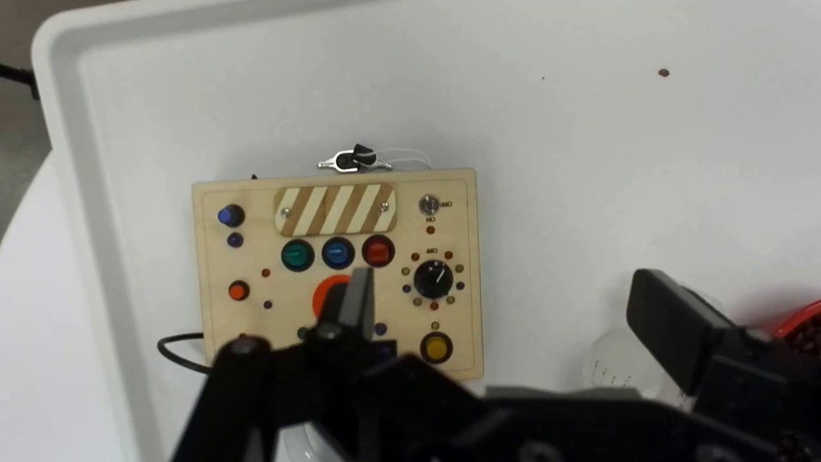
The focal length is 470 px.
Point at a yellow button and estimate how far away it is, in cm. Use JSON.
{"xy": [436, 348], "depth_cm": 32.5}
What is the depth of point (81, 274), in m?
0.342
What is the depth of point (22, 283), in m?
0.358
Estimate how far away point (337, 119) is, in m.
0.346
